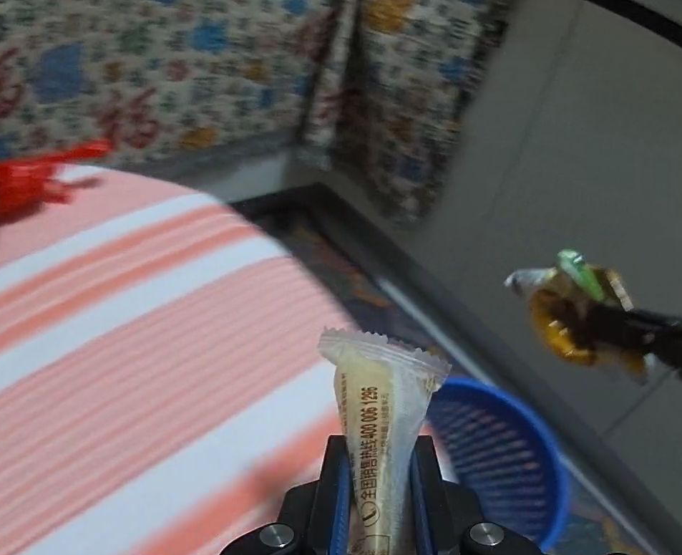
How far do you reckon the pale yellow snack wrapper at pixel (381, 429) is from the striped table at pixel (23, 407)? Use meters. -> 0.189 m
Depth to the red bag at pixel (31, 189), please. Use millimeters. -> 278 mm
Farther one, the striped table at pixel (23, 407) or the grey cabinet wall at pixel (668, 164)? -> the grey cabinet wall
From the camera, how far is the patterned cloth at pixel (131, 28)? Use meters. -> 0.574 m
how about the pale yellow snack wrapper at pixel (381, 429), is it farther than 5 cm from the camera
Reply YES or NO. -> YES
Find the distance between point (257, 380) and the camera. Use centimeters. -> 22.4 cm
